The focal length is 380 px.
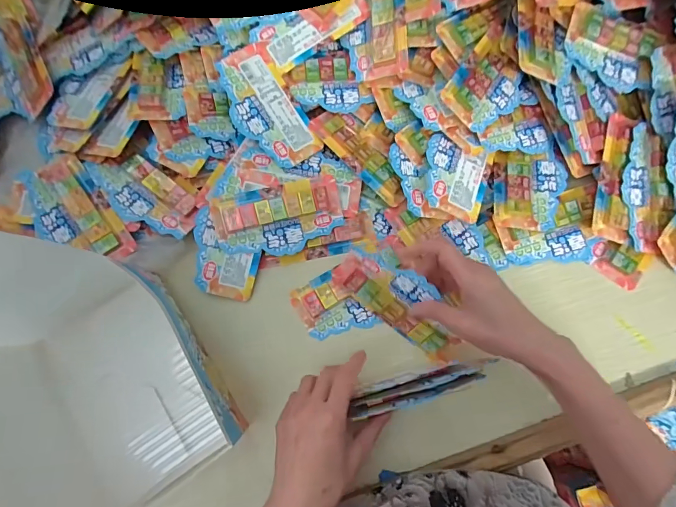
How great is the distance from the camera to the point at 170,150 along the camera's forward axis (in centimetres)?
42.8

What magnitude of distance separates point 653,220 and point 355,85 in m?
0.373

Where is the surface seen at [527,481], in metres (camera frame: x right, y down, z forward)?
(0.184, 0.223, 0.384)

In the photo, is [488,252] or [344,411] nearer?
[344,411]

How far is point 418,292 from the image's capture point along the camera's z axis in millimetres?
383

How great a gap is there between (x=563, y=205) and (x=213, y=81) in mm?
435

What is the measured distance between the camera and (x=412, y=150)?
456mm

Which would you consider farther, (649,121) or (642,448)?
(649,121)

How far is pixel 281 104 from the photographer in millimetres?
448

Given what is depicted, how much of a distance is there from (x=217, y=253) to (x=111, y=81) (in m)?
0.252

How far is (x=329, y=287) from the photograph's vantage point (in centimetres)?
42.9

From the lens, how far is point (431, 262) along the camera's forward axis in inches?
14.97

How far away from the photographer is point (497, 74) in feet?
1.461

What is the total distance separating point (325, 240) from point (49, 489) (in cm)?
36.9

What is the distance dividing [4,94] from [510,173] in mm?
636

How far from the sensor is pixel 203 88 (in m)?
0.443

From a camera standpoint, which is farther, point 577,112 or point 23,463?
point 577,112

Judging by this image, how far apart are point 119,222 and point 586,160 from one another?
1.763 ft

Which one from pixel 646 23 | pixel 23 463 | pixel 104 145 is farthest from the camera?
pixel 646 23

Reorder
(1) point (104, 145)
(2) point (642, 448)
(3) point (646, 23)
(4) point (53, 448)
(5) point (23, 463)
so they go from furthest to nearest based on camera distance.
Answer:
(3) point (646, 23)
(1) point (104, 145)
(4) point (53, 448)
(5) point (23, 463)
(2) point (642, 448)

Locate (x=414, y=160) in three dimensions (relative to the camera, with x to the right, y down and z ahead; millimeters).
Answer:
(89, -109, 456)

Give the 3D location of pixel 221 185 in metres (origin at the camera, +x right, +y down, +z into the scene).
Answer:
(-0.134, -0.077, 0.428)

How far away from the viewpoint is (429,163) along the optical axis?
446 mm
